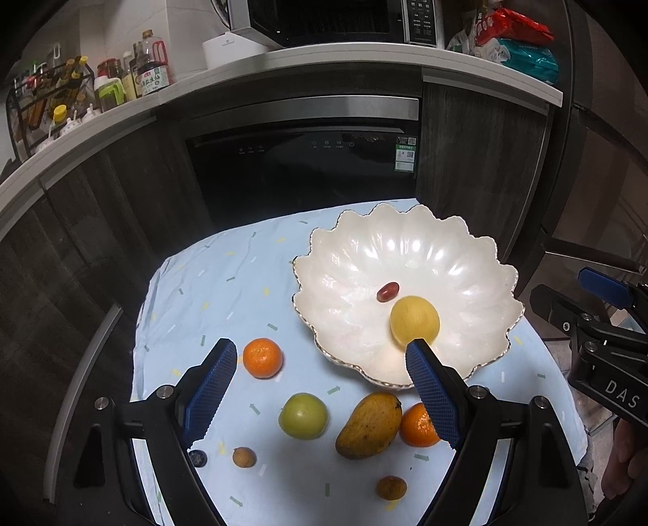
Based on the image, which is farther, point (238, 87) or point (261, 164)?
point (261, 164)

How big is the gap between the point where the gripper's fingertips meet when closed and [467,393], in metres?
0.081

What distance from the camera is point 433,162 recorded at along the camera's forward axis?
0.472 meters

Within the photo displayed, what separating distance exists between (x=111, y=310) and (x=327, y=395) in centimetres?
52.3

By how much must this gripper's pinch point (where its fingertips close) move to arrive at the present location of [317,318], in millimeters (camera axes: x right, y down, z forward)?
(-3, 13, 142)

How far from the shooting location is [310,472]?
0.187 m

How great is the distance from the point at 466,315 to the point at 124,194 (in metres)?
0.703

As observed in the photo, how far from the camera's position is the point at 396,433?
207mm

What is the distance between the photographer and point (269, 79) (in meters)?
0.398

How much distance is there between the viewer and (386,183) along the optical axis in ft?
1.781

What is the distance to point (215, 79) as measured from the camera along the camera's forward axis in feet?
1.242

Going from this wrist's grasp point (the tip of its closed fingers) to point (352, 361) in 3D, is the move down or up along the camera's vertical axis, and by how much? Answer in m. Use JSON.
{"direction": "down", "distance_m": 0.050}

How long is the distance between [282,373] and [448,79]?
58.2cm

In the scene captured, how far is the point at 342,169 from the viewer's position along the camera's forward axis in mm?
540

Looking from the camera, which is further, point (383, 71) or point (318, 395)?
point (383, 71)

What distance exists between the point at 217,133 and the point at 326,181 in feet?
1.006

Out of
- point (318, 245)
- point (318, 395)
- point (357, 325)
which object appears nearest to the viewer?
point (318, 395)

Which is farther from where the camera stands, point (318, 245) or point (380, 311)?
point (318, 245)

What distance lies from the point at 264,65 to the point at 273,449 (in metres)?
0.618

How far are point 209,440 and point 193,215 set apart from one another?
66.7 cm

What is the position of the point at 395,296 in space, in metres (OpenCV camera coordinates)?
(0.099, 0.028, 0.321)

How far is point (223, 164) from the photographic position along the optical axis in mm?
576

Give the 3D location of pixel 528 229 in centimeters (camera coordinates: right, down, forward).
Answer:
(55.8, -12.4, 48.7)

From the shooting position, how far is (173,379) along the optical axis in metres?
0.259

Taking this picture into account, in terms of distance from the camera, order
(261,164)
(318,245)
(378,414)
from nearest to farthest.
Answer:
1. (378,414)
2. (318,245)
3. (261,164)

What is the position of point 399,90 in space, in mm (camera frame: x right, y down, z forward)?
(156, -368, 376)

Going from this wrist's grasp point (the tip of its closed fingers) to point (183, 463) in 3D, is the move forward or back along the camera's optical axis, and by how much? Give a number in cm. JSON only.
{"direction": "back", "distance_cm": 8.8}
